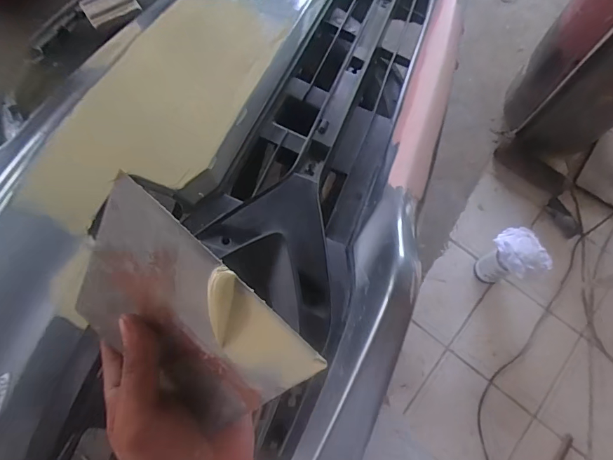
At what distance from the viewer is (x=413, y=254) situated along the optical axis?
1.205 ft

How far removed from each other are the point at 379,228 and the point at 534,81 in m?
1.371

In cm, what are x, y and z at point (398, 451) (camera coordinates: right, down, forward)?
(13.3, 31.9, 59.0)

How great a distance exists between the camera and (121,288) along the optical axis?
0.781ft

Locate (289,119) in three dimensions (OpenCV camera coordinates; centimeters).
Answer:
(-2.0, -12.9, 48.0)

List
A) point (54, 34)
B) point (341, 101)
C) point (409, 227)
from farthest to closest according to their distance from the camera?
1. point (54, 34)
2. point (341, 101)
3. point (409, 227)

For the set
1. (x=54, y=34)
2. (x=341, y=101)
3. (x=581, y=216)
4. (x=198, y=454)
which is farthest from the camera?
(x=581, y=216)

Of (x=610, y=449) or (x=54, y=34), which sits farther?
(x=610, y=449)

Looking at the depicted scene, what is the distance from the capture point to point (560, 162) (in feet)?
5.031

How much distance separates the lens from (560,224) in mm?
1430

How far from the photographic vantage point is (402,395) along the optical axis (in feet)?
4.007

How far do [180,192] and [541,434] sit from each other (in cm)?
132.3

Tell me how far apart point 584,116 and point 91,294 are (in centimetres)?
151.1

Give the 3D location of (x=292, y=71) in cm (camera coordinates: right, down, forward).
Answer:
(-1.7, -20.0, 51.6)

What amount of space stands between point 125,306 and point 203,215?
0.548 ft

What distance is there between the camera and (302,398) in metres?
0.366

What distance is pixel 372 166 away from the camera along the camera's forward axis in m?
0.468

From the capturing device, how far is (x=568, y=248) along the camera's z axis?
1408 millimetres

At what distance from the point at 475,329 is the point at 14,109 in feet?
4.228

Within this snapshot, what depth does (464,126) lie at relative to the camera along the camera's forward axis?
5.044 feet

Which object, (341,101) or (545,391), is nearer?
(341,101)

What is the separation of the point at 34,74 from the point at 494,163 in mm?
1439

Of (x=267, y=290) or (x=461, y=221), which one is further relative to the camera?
(x=461, y=221)
